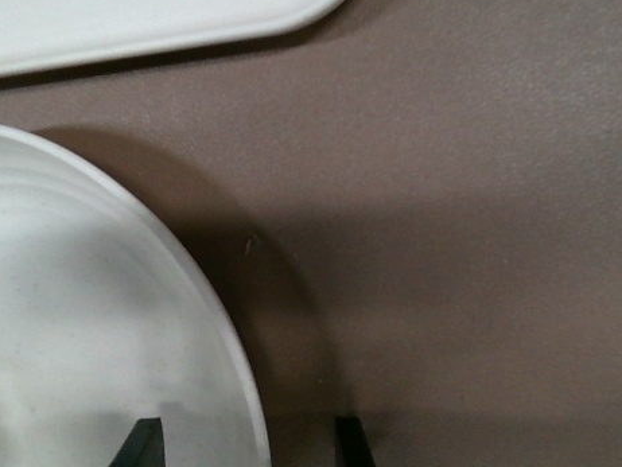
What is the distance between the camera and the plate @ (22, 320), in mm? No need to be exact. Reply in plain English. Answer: 182 mm or so.
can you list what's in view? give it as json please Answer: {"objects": ["round white dish", "white item with a rounded corner", "brown surface", "dark gripper fingertips"]}
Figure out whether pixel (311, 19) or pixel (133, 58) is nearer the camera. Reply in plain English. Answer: Pixel (311, 19) is closer to the camera.
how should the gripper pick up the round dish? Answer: pinch it gently by the rim
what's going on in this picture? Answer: a gripper's dark fingertips are at the bottom edge, over the rim of a round white dish on a brown surface, with part of another white item at the top left.
